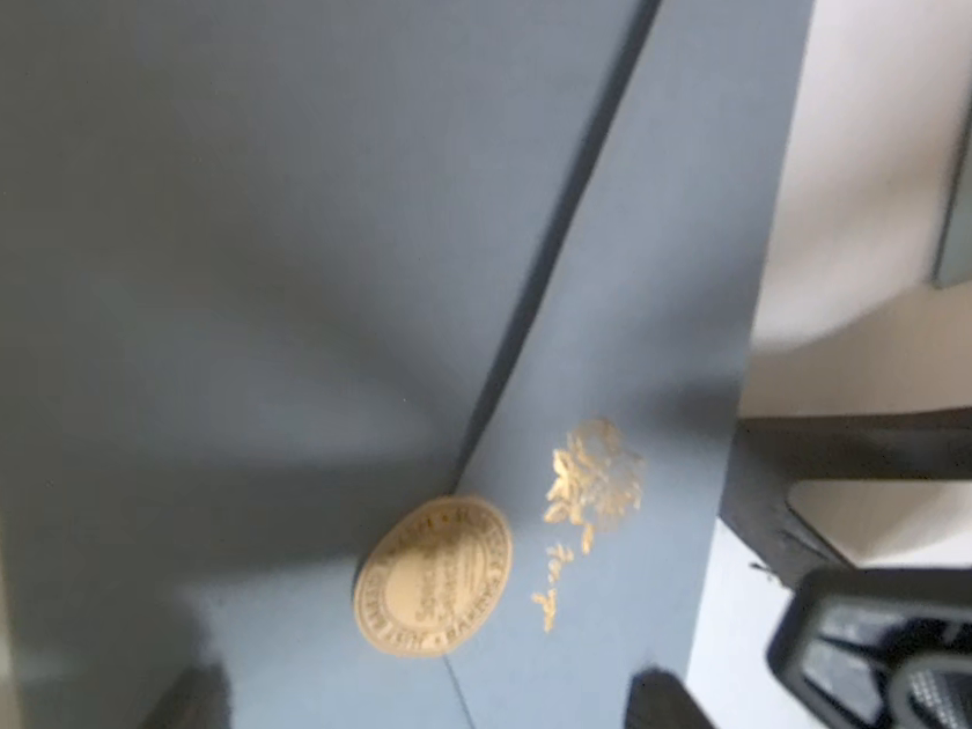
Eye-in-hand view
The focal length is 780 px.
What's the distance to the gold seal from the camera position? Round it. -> 12 centimeters
